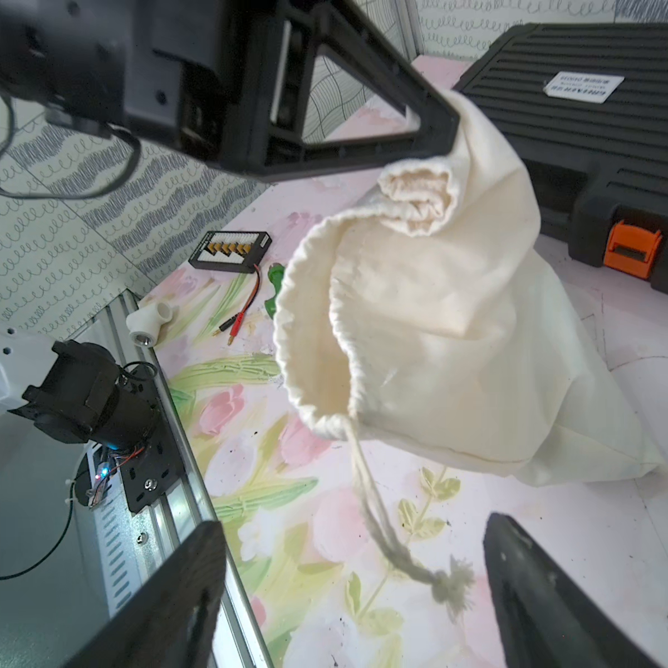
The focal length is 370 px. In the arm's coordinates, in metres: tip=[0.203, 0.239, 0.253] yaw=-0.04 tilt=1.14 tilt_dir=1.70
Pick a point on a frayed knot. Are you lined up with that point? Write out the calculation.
Frayed knot: pixel (451, 581)
Spot straight below the gripper: (461, 599)
Offset right in the image ≈ -0.005 m
Offset up in the image ≈ 0.011 m
Image right, in the arm's axes = (cos(yaw), sin(yaw)) = (cos(-0.04), sin(-0.04)) = (0.999, -0.040)
Image up, in the arm's axes = (-sin(yaw), cos(yaw)) = (0.040, 0.999)
Move = offset right × image right + offset up × image up = -0.005 × (0.999, -0.040) + 0.011 × (0.040, 0.999) = (-0.005, 0.011) m
Goal = tip + move = (0.203, 0.239) + (-0.005, 0.011) = (0.198, 0.250) m
Length of the move = √((-0.005)² + 0.011²) = 0.012 m
Lined up (within 0.02 m)? 0.012 < 0.02, so yes
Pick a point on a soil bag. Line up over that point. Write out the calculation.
Soil bag: pixel (429, 324)
Spot straight below the gripper: (461, 599)
Offset right in the image ≈ 0.023 m (as if seen from straight overhead; perspective puts the point's pixel left of the landing spot)
Offset up in the image ≈ 0.075 m
Image right, in the arm's axes = (cos(yaw), sin(yaw)) = (cos(-0.04), sin(-0.04)) = (0.999, -0.040)
Image up, in the arm's axes = (-sin(yaw), cos(yaw)) = (0.040, 0.999)
Move = offset right × image right + offset up × image up = 0.023 × (0.999, -0.040) + 0.075 × (0.040, 0.999) = (0.026, 0.074) m
Goal = tip + move = (0.203, 0.239) + (0.026, 0.074) = (0.229, 0.313) m
Length of the move = √(0.026² + 0.074²) = 0.078 m
Lined up before the move (within 0.02 m)? 0.078 ≥ 0.02, so no
